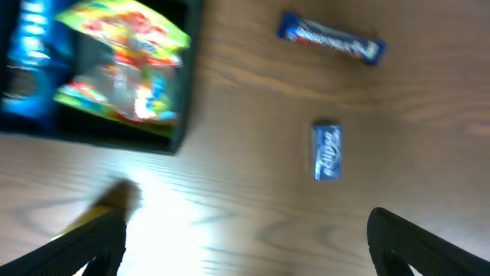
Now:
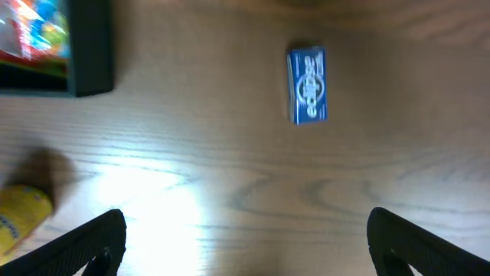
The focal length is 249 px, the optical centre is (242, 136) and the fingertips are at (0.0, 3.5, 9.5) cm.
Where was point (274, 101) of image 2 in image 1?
[299, 160]
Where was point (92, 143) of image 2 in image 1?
[162, 180]
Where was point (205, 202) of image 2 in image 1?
[239, 233]
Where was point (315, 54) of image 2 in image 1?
[333, 130]
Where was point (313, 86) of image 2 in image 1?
[330, 153]
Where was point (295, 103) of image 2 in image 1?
[315, 164]
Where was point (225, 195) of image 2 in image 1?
[255, 230]
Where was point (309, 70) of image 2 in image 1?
[328, 142]
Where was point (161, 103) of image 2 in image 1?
[217, 155]
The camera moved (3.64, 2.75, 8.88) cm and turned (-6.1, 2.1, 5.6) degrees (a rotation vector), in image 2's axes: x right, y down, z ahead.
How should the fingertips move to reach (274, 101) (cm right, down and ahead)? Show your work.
Match in image 1: (299, 160)
Lens distortion: small
Without the rotation = (299, 160) rotated by (6.1, -2.1, -5.6) degrees = (290, 128)
Shift in y = 128 - 101 = 27 px
Pixels from centre = 128 - 136 = -8 px
Depth = (focal length * move down - pixels from centre * move ahead) / shift = (249 * 2.75 - (-8) * 8.88) / 27 = (684.75 - (-71.04)) / 27 = 755.79 / 27 = 28.0 cm
Right of the camera = (x - centre x) * depth / focal length = (274 - 242) * 28.0 / 249 = 3.6 cm
Down from the camera = (y - centre y) * depth / focal length = (101 - 136) * 28.0 / 249 = -3.9 cm
From the fingertips = (right, down, depth) - fingertips = (3.6, -3.9, 28.0) - (0.0, 3.5, 9.5) = (3.6, -7.4, 18.5) cm
Between the fingers? no
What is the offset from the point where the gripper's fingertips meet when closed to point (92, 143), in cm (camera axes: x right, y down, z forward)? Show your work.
Match in image 1: (162, 180)
Lens distortion: small
Without the rotation = (162, 180) rotated by (6.1, -2.1, -5.6) degrees = (156, 161)
Shift in x = 156 - 92 = 64 px
Pixels from centre = 156 - 242 = -86 px
Depth = (focal length * move right - pixels from centre * move ahead) / shift = (249 * 3.64 - (-86) * 8.88) / 64 = (906.36 - (-763.68)) / 64 = 1670.04 / 64 = 26.1 cm
Right of the camera ~ -15.9 cm
Down from the camera ~ 0.7 cm
From the fingertips = (right, down, depth) - fingertips = (-15.9, 0.7, 26.1) - (0.0, 3.5, 9.5) = (-15.9, -2.8, 16.6) cm
Between the fingers? no
